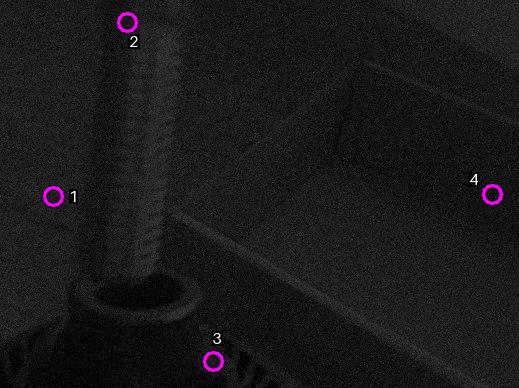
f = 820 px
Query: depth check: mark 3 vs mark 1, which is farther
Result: The farther one is mark 1.
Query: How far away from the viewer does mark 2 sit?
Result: 9.1 centimeters.
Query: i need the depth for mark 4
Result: 36.7 centimeters, roughly.
